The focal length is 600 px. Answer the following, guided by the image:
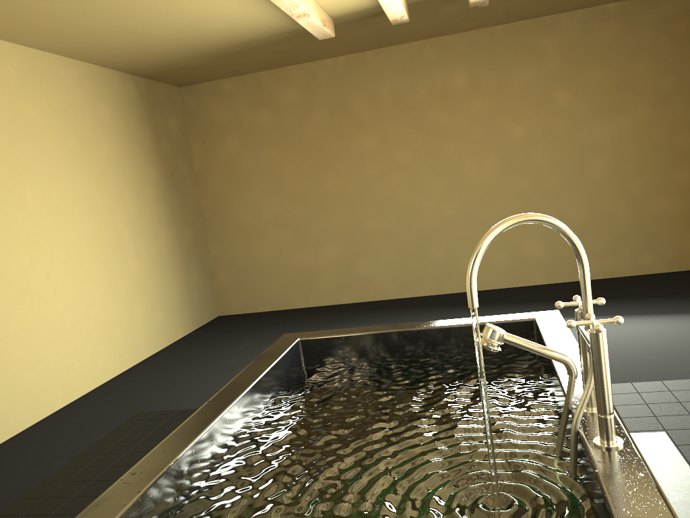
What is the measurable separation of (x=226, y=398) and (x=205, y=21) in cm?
352

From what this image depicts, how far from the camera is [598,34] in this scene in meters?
5.79

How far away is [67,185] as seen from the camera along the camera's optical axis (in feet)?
15.5

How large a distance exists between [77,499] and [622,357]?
320 cm

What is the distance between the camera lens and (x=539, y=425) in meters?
1.53

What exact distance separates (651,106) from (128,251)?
5130 millimetres

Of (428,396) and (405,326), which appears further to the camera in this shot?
(405,326)

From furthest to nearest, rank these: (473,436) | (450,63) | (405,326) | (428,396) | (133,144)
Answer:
(450,63), (133,144), (405,326), (428,396), (473,436)

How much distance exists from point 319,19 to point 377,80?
1.99m

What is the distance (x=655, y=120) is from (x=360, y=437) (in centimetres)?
541

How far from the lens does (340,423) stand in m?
1.72

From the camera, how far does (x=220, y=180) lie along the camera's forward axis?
6.81 m

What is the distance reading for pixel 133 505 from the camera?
3.92ft

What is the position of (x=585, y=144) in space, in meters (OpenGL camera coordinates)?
(2.39, 1.05, -5.94)

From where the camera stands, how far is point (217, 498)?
1.40 metres

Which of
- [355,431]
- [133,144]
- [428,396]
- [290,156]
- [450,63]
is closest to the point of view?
[355,431]

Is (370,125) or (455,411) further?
(370,125)

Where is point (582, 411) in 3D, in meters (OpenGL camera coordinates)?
(0.49, -0.33, -1.22)

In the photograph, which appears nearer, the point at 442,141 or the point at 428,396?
the point at 428,396

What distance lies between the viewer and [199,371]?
4799 mm

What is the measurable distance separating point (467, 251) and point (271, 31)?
297 centimetres

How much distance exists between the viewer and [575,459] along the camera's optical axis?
48.7 inches

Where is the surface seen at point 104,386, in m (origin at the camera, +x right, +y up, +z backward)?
(-1.92, -1.09, -4.79)
